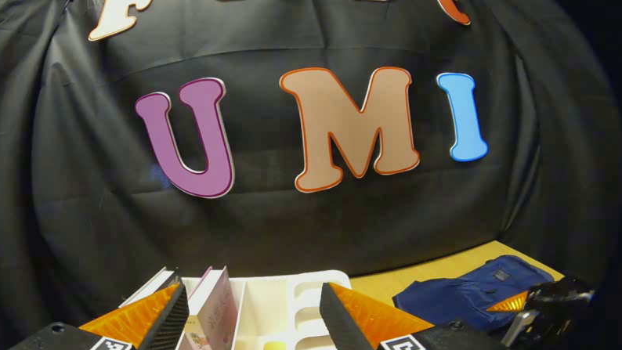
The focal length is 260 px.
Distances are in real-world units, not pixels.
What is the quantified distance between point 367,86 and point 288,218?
419mm

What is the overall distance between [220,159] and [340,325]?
18.81 inches

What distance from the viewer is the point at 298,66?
54.2 centimetres

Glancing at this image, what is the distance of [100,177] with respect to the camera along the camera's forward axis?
0.50 meters

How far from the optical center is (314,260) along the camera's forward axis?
655 millimetres

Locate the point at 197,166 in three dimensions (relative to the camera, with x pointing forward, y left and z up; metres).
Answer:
(0.551, 0.267, 0.025)

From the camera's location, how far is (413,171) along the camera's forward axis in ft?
2.11

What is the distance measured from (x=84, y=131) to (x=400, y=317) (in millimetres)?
761

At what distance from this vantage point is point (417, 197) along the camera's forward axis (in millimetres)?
656

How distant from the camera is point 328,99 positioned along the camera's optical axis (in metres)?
0.55

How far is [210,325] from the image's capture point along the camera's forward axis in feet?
0.83

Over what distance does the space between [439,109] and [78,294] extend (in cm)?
118.6

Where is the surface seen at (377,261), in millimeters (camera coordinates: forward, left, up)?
(673, -204, -276)

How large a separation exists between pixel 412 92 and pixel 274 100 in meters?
0.37

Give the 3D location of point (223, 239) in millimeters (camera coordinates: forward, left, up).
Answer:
(608, 224, -196)

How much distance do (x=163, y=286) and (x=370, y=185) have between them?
521 millimetres

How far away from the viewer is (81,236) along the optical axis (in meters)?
0.45

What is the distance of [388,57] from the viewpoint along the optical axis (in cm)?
57.4

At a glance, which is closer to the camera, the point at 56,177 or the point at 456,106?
the point at 56,177

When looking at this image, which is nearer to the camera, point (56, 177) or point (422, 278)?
point (56, 177)
